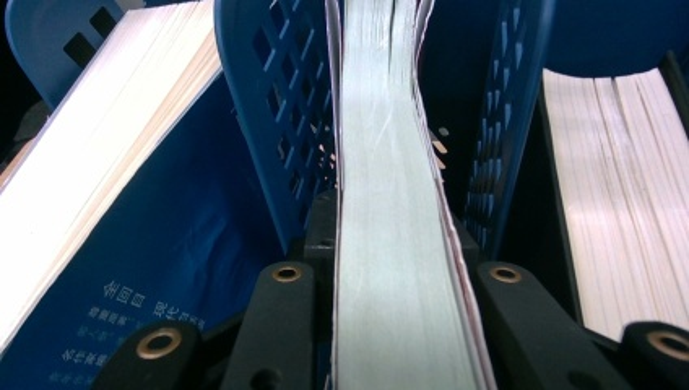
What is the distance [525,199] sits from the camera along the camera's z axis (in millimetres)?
132

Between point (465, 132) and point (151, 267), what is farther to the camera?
point (465, 132)

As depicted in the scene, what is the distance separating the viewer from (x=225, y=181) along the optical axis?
14.9 cm

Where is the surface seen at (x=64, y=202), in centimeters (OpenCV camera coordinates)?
(-8.2, 0.2, 10.3)

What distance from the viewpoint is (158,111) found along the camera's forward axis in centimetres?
11.7

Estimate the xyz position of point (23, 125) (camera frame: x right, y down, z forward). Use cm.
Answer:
(-131.5, -28.2, 144.1)

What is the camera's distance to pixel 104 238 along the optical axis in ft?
0.33

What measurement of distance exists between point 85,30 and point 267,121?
0.296ft

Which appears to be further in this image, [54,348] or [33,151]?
[33,151]

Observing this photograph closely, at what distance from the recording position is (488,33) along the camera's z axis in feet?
0.54

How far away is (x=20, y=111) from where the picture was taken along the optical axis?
1.41m

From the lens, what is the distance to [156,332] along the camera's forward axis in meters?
0.06

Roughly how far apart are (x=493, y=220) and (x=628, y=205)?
0.128 ft

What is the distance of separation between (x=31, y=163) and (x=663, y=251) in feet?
0.64

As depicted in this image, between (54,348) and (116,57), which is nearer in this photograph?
(54,348)

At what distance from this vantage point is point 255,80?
11.8 cm

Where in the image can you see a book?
(397, 212)

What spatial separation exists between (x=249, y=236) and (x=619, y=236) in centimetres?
14.8
